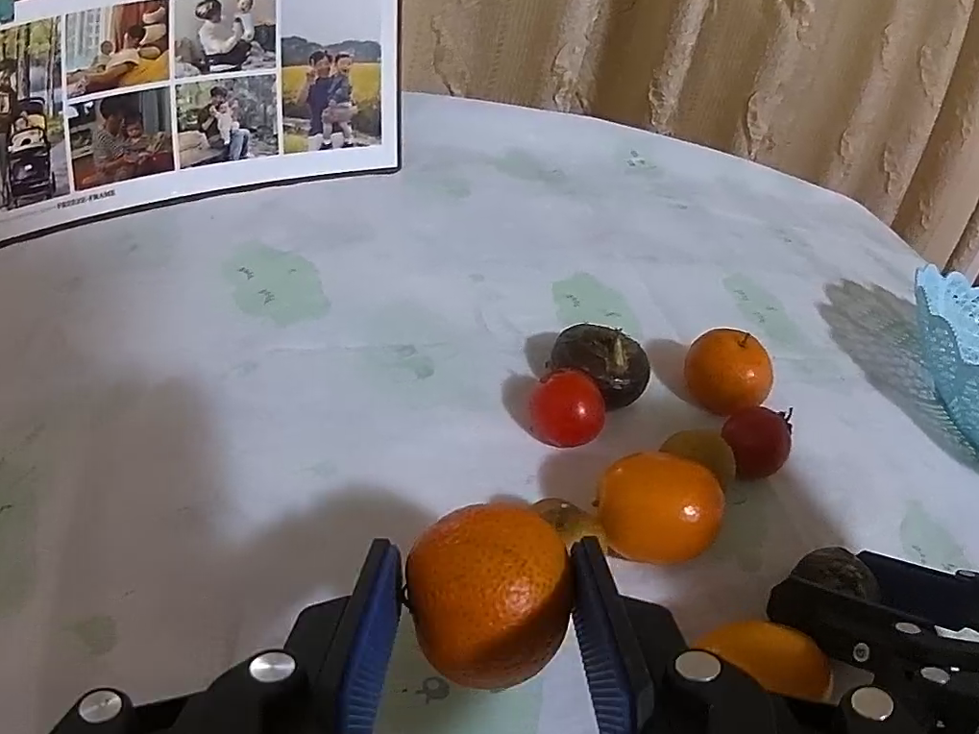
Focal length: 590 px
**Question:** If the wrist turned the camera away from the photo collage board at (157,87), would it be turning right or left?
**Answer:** right

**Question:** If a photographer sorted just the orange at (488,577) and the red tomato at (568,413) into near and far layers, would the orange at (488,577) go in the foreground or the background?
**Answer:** the foreground

